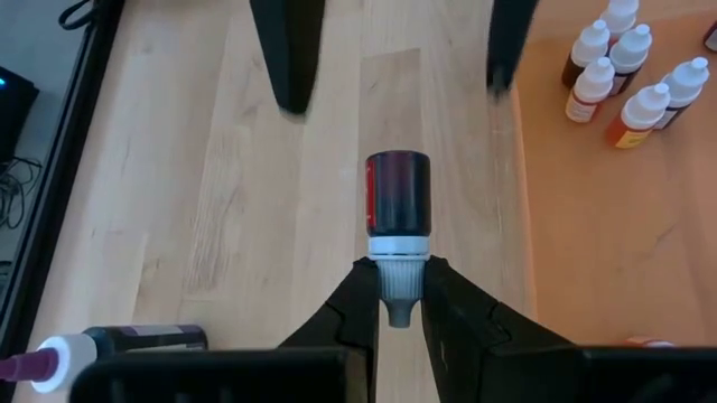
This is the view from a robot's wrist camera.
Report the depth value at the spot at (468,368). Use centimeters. Around 6.6 cm
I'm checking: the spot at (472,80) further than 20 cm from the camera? Yes
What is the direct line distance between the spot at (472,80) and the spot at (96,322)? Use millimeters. Around 354 mm
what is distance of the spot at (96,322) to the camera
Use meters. Around 0.298 m
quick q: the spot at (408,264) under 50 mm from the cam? No
